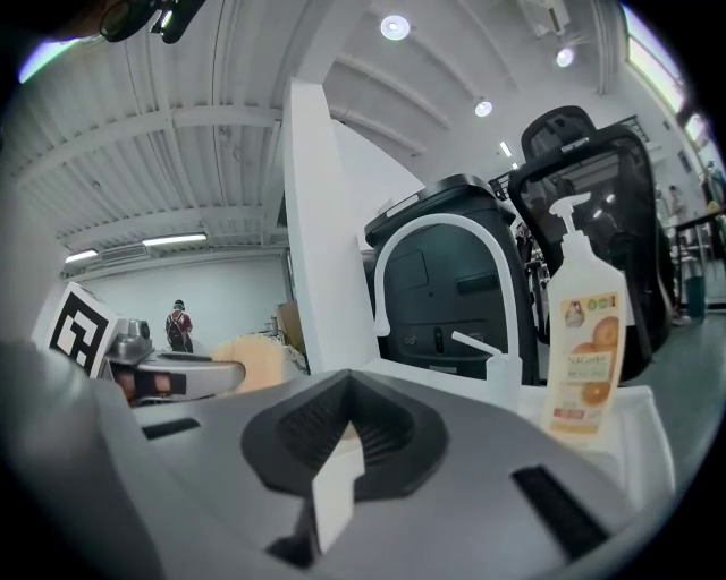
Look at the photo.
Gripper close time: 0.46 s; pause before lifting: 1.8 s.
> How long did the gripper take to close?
0.46 s
> What distance is point (x=490, y=303) from the camera at?
Approx. 40.6 centimeters
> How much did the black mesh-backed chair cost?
Can't tell from the photo.
> What depth does the camera see point (x=266, y=210) at?
Approx. 229.6 centimeters
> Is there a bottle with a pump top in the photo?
Yes, a pump-top bottle stands on the right.
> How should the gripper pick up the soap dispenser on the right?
Grip its body upright, avoiding the nozzle.
> Depth check: is point (x=440, y=168) in front of point (x=436, y=349) from the camera's point of view? Write 1 for yes and 0 for no.
0
> For this image, determine the depth of the point at (x=258, y=363).
Approx. 17.0 centimeters
